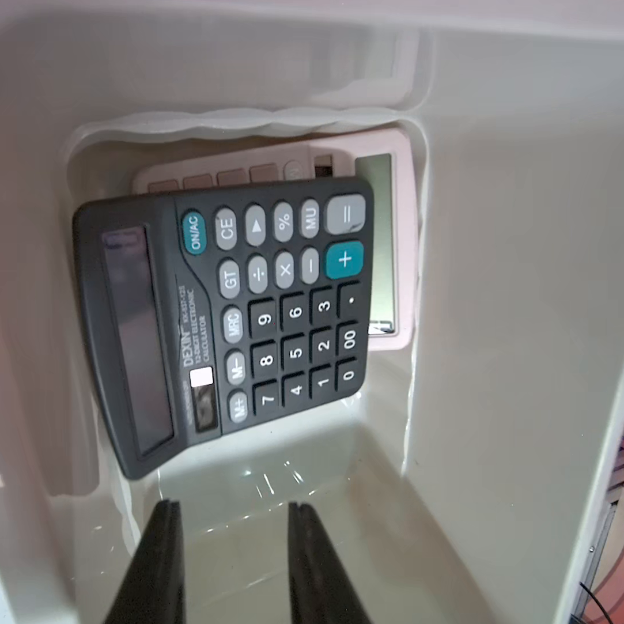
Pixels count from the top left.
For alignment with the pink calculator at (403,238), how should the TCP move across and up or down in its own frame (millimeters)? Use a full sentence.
To line the gripper up with the pink calculator at (403,238) in its own frame, it should move 84 mm right and 20 mm up.

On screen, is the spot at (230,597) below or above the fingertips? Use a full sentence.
In the shot, the spot at (230,597) is below the fingertips.

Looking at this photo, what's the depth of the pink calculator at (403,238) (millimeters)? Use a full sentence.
The distance between the lens and the pink calculator at (403,238) is 225 mm.

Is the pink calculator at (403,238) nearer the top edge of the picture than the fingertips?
Yes.

